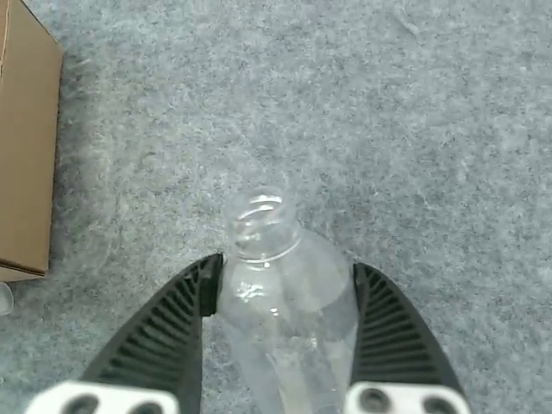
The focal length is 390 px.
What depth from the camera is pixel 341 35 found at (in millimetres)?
250

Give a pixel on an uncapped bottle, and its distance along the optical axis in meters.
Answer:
[281, 292], 0.129 meters

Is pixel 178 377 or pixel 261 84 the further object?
pixel 261 84

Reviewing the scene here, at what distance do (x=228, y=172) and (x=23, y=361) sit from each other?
146 millimetres

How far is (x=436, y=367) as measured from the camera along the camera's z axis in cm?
8.5

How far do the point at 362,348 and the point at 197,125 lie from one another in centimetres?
17.9

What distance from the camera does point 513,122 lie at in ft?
0.737

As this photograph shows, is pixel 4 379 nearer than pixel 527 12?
Yes

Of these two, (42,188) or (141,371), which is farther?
(42,188)

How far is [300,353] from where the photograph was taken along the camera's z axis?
13.1cm

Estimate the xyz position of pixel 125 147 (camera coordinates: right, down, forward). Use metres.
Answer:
(-0.095, -0.036, 0.234)

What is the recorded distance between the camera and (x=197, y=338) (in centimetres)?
9.8

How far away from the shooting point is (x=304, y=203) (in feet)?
0.710

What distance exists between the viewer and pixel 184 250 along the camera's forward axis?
213 millimetres

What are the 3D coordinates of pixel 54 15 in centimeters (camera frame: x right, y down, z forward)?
(-15.9, -13.3, 26.9)

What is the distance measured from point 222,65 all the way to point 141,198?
0.322 ft

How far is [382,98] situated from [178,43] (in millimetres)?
137

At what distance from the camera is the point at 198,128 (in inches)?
9.25
